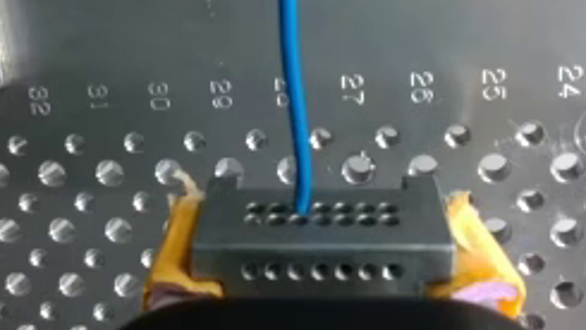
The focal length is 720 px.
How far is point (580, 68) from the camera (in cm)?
19.7
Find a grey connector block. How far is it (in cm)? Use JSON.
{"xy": [326, 228], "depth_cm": 11.2}
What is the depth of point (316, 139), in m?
0.218
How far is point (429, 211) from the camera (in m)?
0.116
